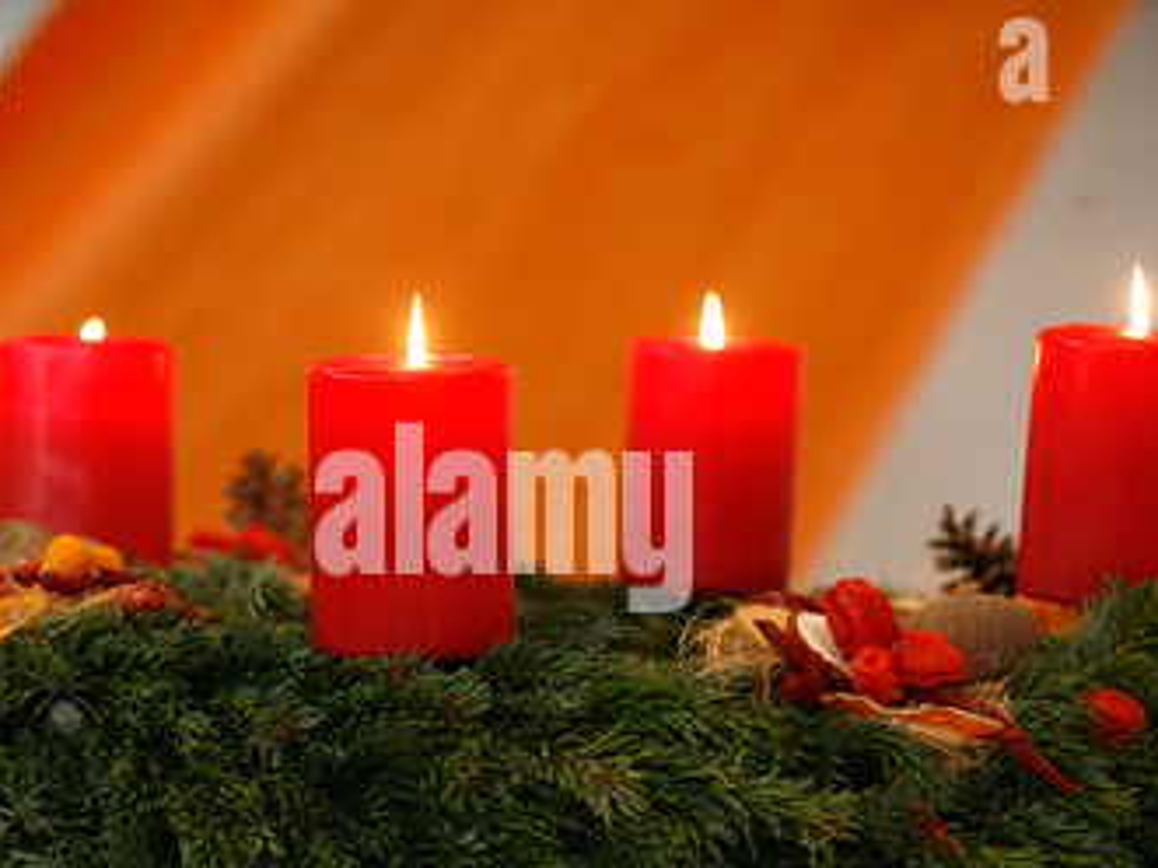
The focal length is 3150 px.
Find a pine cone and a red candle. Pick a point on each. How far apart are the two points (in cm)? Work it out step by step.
Pine cone: at (271, 498), depth ≈ 143.3 cm
Red candle: at (411, 502), depth ≈ 103.7 cm
Offset across the image ≈ 7.6 cm
Depth offset = 143.3 - 103.7 = 39.6 cm
Total distance = sqrt(offset across the image^2 + depth offset^2) = sqrt(7.6^2 + 39.6^2) = 40.3 cm
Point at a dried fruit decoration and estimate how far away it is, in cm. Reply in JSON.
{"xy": [893, 673], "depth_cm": 105.4}
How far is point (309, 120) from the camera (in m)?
1.878
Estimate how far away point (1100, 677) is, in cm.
106.3
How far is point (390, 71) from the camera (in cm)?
189.6
